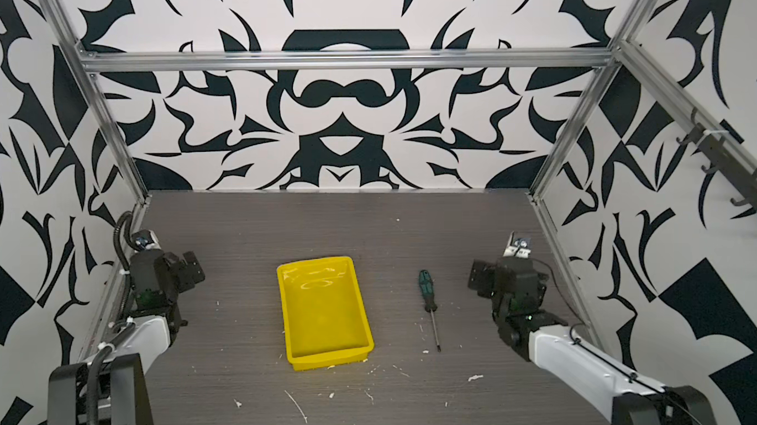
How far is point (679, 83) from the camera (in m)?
0.79
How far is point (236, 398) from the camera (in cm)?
86.2
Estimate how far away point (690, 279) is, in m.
0.77
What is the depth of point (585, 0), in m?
0.88
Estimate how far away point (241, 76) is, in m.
1.00
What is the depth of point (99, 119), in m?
1.05
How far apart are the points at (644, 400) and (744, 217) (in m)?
0.45
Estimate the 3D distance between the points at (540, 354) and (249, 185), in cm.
90.1
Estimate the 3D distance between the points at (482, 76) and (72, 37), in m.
0.94
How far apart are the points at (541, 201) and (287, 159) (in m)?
0.78
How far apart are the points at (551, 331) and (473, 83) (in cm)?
65.2
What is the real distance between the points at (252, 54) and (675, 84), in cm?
85.9
